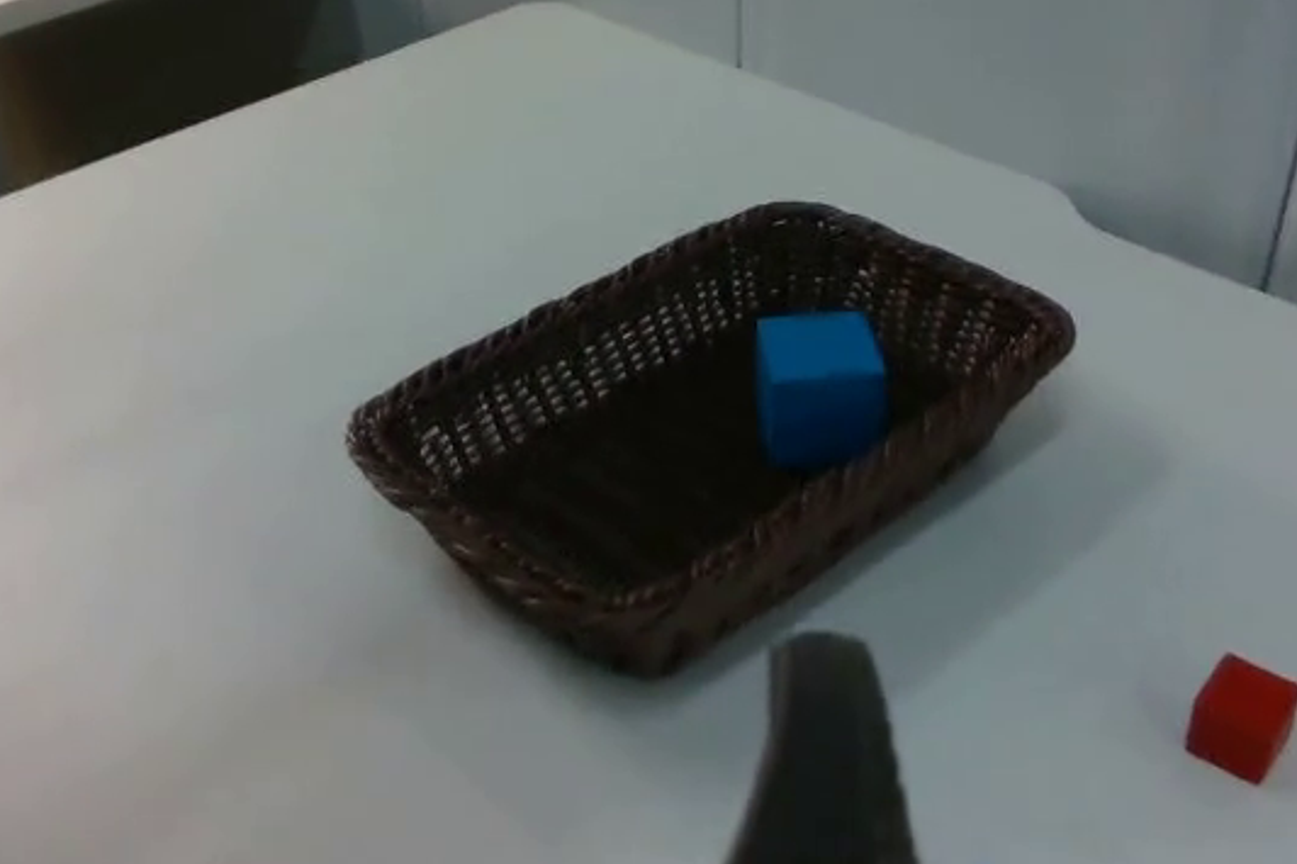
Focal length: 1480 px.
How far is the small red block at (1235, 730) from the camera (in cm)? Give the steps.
Physical size: about 3.9 cm
Opposite edges: (1219, 766), (1264, 669)
Size in pixels = sqrt((1264 - 1219)^2 + (766 - 669)^2) = 107 px
Depth = focal length * physical size / size in pixels = 1480 * 3.9 / 107 = 53.9 cm
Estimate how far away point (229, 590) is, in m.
0.642
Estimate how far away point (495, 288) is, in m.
0.837
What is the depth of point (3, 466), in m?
0.717
